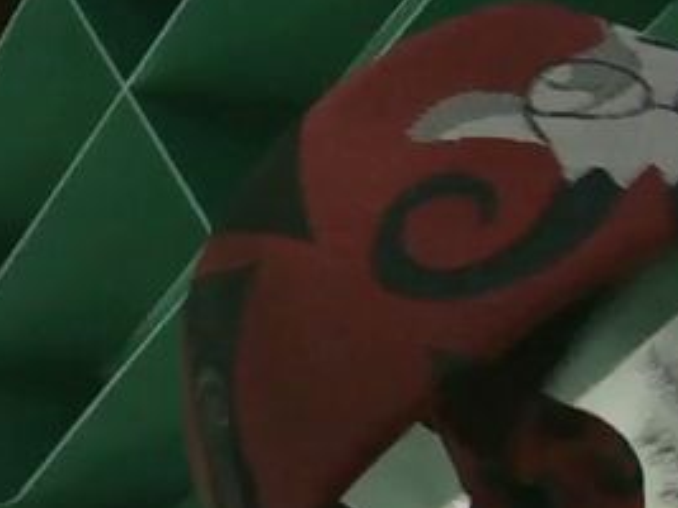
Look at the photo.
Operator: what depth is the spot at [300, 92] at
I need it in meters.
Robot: roughly 0.308 m
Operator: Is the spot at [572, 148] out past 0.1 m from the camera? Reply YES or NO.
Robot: YES
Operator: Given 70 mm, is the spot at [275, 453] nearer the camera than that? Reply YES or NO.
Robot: NO
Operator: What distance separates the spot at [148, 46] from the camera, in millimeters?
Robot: roughly 303 mm
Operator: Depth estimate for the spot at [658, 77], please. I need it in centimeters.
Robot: roughly 13.5 cm
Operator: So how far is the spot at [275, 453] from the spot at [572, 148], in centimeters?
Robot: roughly 4.4 cm
